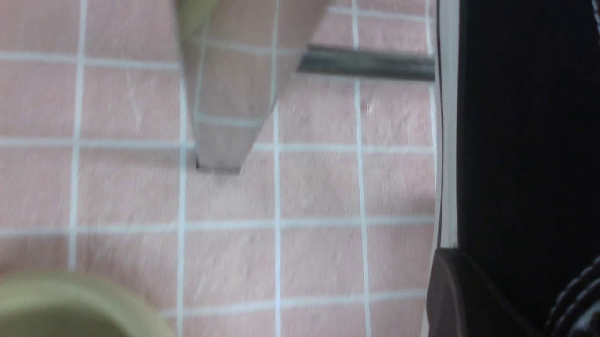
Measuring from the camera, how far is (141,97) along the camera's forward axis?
0.212 metres

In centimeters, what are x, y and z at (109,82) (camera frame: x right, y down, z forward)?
(-9.4, -4.5, 20.9)

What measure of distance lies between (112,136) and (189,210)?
0.051 meters

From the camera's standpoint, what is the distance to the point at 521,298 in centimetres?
9.1

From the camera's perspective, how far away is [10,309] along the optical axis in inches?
6.60

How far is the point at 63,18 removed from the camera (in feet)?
0.683

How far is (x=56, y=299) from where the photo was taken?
171mm

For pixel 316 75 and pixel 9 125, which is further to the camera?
pixel 316 75

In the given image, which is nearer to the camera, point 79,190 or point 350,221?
point 79,190

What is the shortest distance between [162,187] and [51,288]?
0.207 ft

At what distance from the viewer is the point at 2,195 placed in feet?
0.624

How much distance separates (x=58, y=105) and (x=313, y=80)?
0.128 metres

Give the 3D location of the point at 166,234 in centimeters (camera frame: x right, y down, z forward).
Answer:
(-6.6, 2.9, 20.6)

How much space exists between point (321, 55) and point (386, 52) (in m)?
0.041

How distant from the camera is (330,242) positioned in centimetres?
22.8

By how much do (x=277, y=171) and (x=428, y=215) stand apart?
9.2 cm

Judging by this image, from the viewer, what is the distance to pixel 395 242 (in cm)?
23.8

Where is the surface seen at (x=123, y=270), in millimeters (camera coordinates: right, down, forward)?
(-83, 45, 198)

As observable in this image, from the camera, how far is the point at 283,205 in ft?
0.735

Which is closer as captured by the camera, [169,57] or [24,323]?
[24,323]

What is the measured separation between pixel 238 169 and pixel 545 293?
151 millimetres
